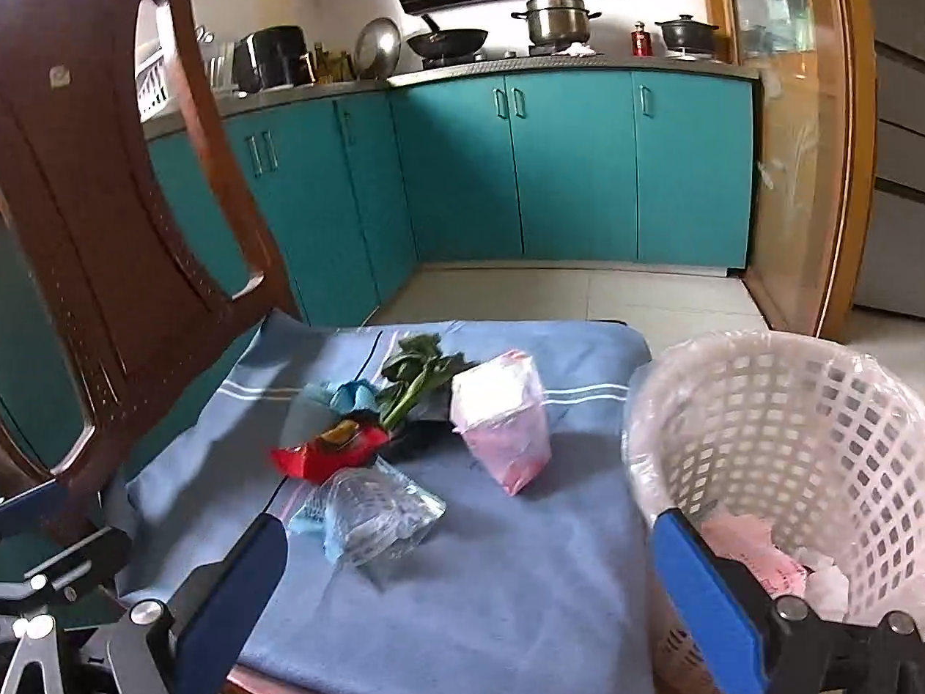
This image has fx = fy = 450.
| grip width for the pink bag (centimetres) | 5.5 |
| camera-nearest of the blue cushion and the red snack wrapper | blue cushion |
| the white basket observed depth (centimetres) | 29.6 |
| the pink bag length estimate (centimetres) | 8.5 |
